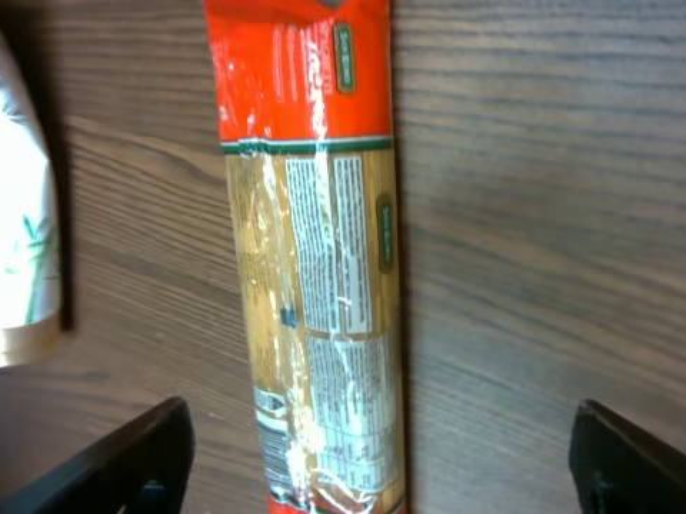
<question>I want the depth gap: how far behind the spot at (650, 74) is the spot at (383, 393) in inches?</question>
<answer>Around 1.9 in</answer>
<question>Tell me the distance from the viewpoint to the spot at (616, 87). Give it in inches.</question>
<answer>Around 6.8 in</answer>
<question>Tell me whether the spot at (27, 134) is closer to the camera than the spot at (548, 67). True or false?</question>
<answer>False</answer>
